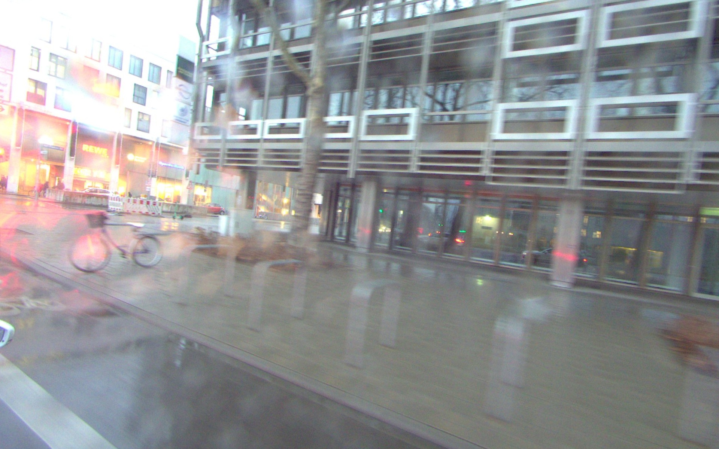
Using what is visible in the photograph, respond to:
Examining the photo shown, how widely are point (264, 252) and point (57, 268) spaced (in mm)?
4074

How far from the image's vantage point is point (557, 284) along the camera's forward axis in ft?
39.5

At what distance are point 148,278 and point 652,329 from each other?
982cm

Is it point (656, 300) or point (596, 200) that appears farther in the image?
point (596, 200)

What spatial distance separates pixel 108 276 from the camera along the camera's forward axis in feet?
22.4

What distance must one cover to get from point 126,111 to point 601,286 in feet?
192

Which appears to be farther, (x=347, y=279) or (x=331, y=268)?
(x=331, y=268)

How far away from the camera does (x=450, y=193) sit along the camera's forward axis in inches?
657

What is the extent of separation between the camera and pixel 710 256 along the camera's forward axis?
54.1 feet

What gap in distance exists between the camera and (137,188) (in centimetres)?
2491

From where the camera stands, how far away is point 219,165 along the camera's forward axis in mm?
17987

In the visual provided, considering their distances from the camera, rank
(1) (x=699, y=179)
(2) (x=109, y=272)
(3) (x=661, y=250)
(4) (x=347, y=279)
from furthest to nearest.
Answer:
(3) (x=661, y=250) > (1) (x=699, y=179) > (4) (x=347, y=279) > (2) (x=109, y=272)

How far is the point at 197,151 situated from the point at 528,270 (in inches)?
728

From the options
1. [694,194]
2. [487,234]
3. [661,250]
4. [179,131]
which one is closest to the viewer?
[694,194]

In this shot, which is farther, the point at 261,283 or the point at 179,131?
the point at 179,131

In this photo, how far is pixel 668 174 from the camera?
10386 mm

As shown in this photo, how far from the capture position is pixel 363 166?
15.3 metres

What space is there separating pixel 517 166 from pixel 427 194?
21.2 ft

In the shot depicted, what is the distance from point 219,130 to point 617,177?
1812 cm

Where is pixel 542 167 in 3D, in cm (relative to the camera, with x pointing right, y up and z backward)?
(539, 192, -1099)

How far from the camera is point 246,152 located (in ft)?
56.2

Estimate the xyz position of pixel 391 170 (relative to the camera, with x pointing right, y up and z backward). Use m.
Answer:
(1.10, 2.24, -13.46)

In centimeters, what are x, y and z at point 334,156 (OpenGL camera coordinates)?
(-106, 298, -1459)
